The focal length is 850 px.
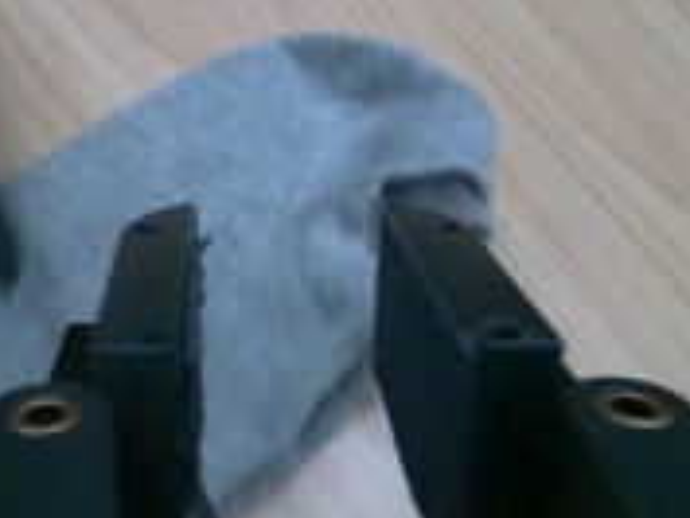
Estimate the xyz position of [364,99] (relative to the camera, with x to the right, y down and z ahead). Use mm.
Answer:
(4, -39, 209)

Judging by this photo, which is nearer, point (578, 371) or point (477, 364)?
point (477, 364)

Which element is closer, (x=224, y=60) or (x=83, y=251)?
(x=83, y=251)

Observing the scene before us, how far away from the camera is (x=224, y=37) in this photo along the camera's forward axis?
22.8cm

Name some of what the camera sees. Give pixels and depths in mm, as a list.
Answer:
- sock (274, 165): 196 mm

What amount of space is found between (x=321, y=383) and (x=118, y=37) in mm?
109

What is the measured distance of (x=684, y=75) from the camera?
0.272m

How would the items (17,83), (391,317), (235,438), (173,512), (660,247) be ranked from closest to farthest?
(173,512) → (391,317) → (235,438) → (17,83) → (660,247)

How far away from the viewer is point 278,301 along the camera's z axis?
0.178m

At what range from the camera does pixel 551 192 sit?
23.0 centimetres

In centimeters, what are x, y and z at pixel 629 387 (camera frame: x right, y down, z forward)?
(2.3, 1.0, 7.4)

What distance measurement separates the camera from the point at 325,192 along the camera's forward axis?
18.9 cm

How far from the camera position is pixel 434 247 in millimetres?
92

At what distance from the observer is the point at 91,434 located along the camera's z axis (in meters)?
0.063

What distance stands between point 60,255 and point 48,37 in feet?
0.230

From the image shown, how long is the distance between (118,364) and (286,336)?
106 millimetres

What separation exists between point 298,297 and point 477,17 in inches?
4.95

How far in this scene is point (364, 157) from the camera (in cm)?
19.5
